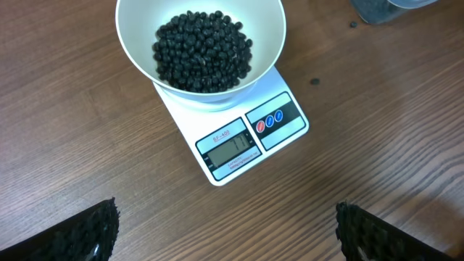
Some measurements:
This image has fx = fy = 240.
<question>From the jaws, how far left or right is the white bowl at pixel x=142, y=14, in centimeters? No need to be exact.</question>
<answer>left 10</answer>
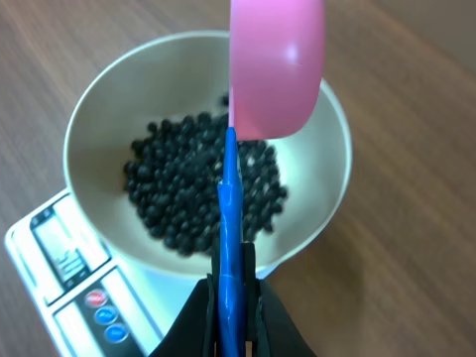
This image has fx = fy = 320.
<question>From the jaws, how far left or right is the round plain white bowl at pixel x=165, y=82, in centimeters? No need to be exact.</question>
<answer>left 5</answer>
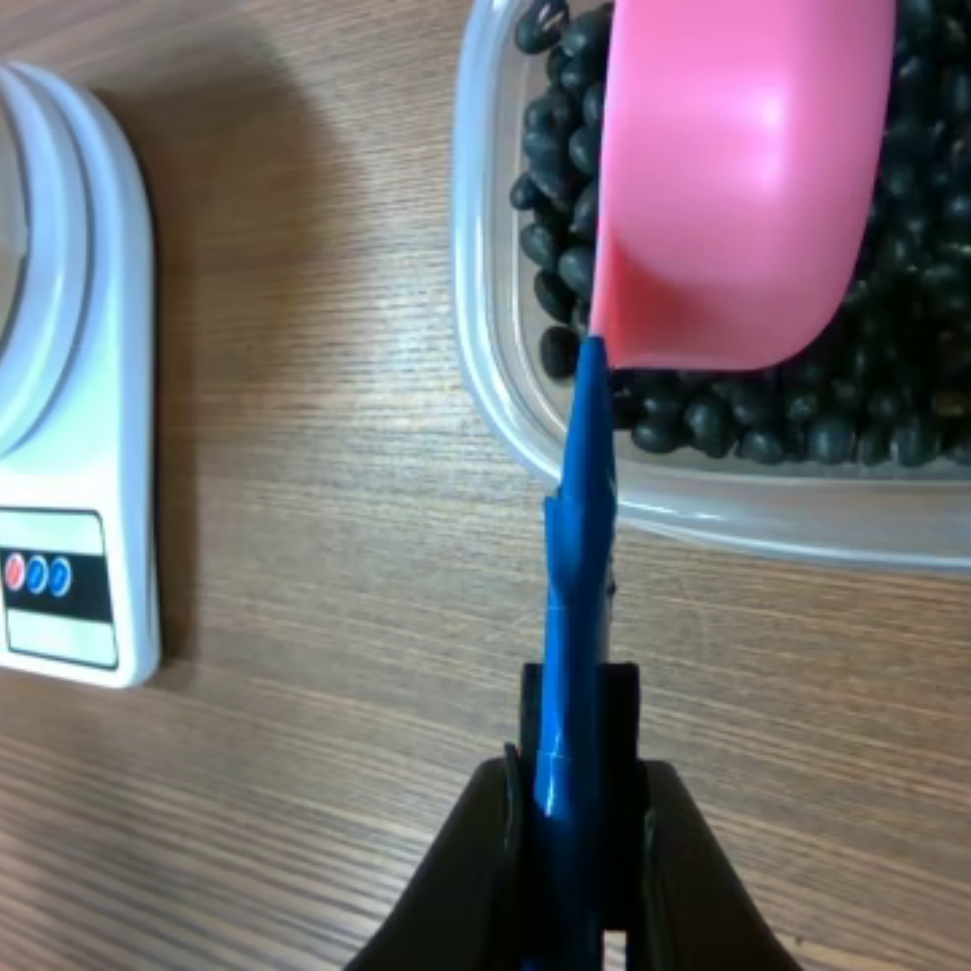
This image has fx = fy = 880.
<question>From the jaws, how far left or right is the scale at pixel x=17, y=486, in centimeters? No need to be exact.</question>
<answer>left 20</answer>
